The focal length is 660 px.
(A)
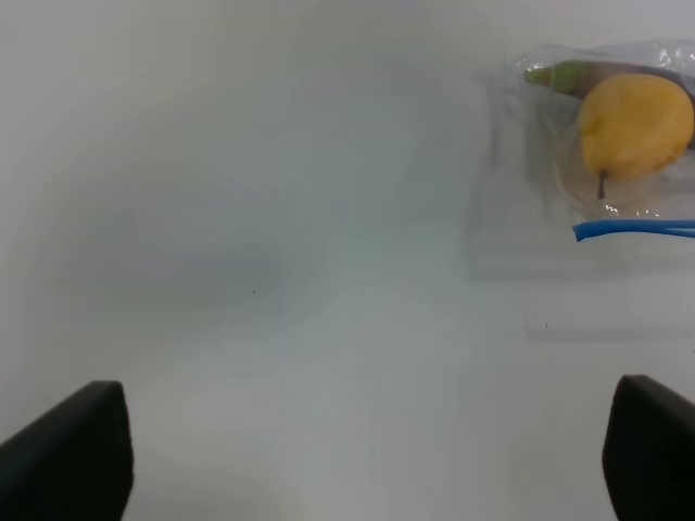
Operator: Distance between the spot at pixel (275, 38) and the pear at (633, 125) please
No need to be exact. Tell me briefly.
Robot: Around 309 mm, point to point.
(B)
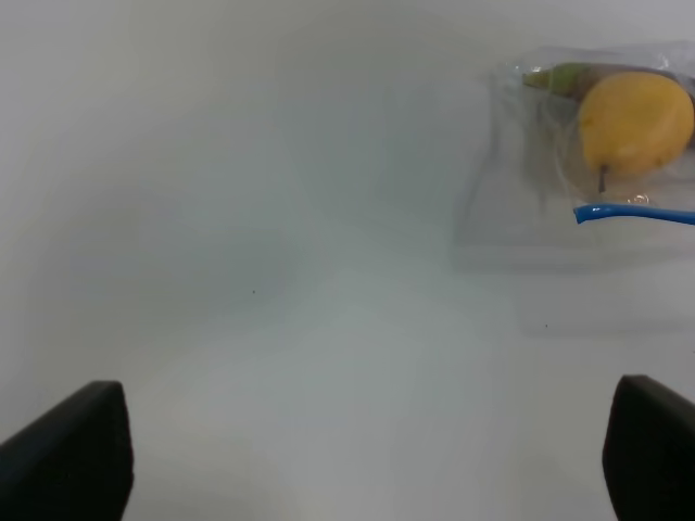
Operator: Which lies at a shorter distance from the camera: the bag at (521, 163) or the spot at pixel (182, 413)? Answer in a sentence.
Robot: The nearer one is the spot at pixel (182, 413).
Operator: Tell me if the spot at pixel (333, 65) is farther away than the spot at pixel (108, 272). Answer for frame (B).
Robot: yes
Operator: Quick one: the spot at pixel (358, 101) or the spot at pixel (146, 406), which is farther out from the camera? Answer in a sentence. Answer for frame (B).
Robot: The spot at pixel (358, 101) is further away.
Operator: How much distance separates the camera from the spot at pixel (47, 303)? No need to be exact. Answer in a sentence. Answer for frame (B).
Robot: I'd estimate 415 mm.
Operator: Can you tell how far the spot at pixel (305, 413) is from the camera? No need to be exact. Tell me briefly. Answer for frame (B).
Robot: Depth: 377 mm.
